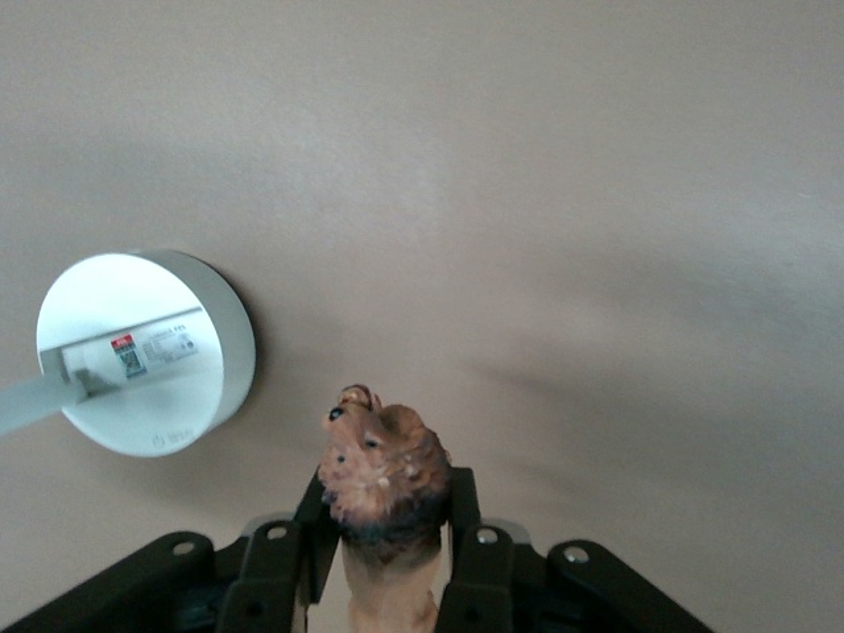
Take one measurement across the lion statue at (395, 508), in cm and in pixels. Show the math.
Physical span ≈ 2.7 cm
Edges: (330, 508), (442, 508)
Apparent span = 442 - 330 = 112 px
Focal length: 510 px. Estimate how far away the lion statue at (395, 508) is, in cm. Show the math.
Depth = focal length × physical span / apparent span = 510 × 2.7 / 112 = 12.3 cm
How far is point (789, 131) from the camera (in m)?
0.242
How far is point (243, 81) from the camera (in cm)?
27.7
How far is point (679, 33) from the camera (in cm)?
24.1
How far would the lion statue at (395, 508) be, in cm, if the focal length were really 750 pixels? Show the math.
Depth = focal length × physical span / apparent span = 750 × 2.7 / 112 = 18.1 cm
